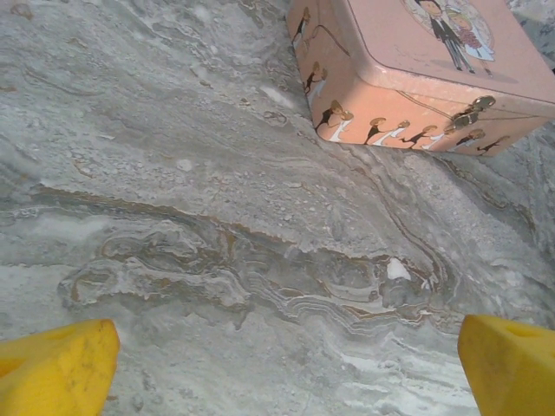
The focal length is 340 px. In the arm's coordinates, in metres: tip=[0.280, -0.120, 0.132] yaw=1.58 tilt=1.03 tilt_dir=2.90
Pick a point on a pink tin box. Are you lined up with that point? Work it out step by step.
Pink tin box: pixel (416, 61)
Going straight down, the gripper lands at: (206, 371)
Gap right in the picture ≈ 0.114 m
Gap up in the picture ≈ 0.207 m
Picture right, in the arm's axes = (cos(yaw), sin(yaw)) = (cos(1.58), sin(1.58)) = (-0.009, 1.000)
Picture up, in the arm's axes = (-sin(yaw), cos(yaw)) = (-1.000, -0.009)
Move = gap right * picture right + gap up * picture up = 0.114 * (-0.009, 1.000) + 0.207 * (-1.000, -0.009) = (-0.208, 0.112) m
Goal = tip + move = (0.280, -0.120) + (-0.208, 0.112) = (0.072, -0.008) m
Distance to move = sqrt((-0.208)^2 + 0.112^2) = 0.236 m
Lined up (within 0.02 m)? 0.236 >= 0.02, so no
